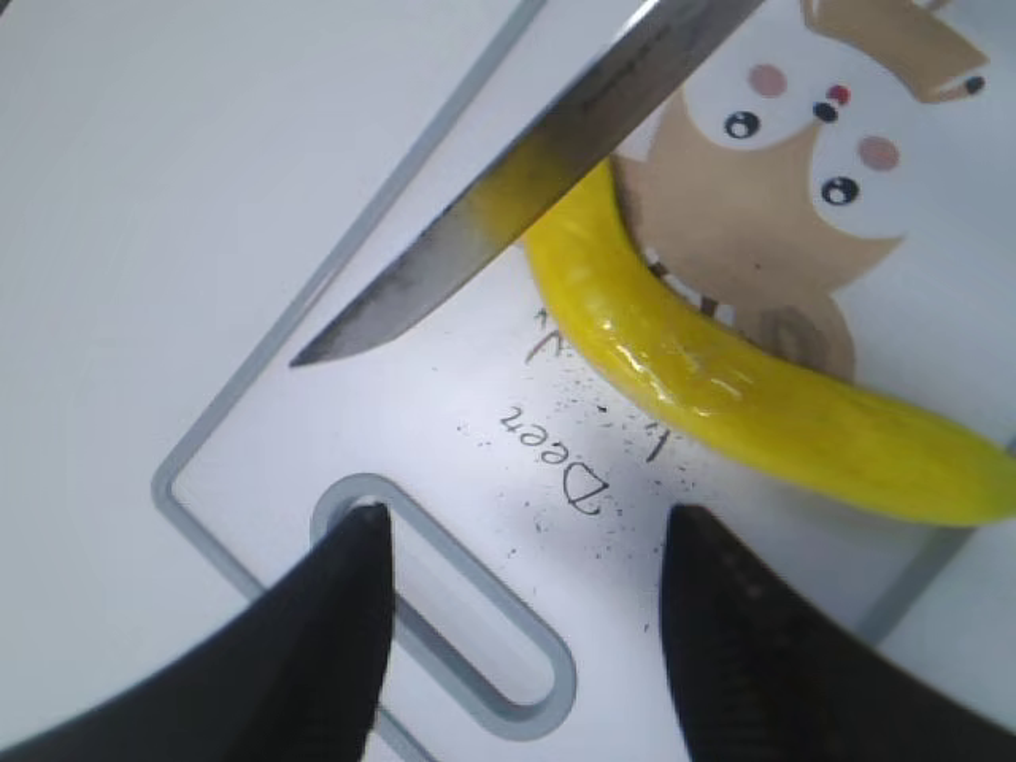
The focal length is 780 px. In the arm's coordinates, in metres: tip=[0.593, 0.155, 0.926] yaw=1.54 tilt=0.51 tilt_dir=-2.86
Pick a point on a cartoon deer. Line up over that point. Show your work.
Cartoon deer: pixel (727, 205)
Going straight down, the gripper lands at: (592, 505)
Offset right in the picture: about 0.046 m
Offset up in the picture: about 0.101 m
Picture right, in the arm's axes = (cos(yaw), sin(yaw)) = (cos(1.54), sin(1.54)) = (0.031, 1.000)
Picture up, in the arm's axes = (-sin(yaw), cos(yaw)) = (-1.000, 0.031)
Move = offset right * picture right + offset up * picture up = 0.046 * (0.031, 1.000) + 0.101 * (-1.000, 0.031) = (-0.100, 0.049) m
New position = tip + move = (0.593, 0.155) + (-0.100, 0.049) = (0.493, 0.204) m
Length of the move = sqrt((-0.100)^2 + 0.049^2) = 0.111 m
Lined up to begin with (within 0.02 m)? 0.111 >= 0.02, so no
